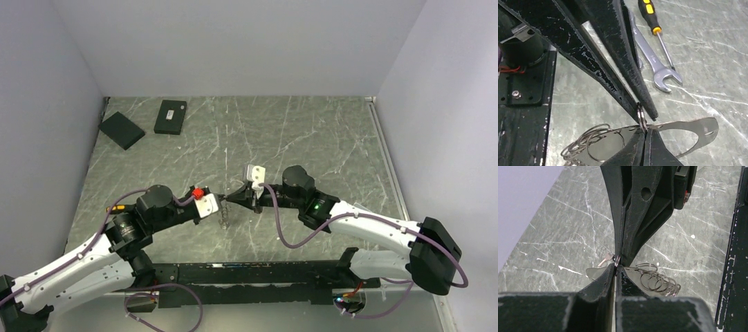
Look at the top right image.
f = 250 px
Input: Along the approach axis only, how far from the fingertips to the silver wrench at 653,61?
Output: 0.268 m
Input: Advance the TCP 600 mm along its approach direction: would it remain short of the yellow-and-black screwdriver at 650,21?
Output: no
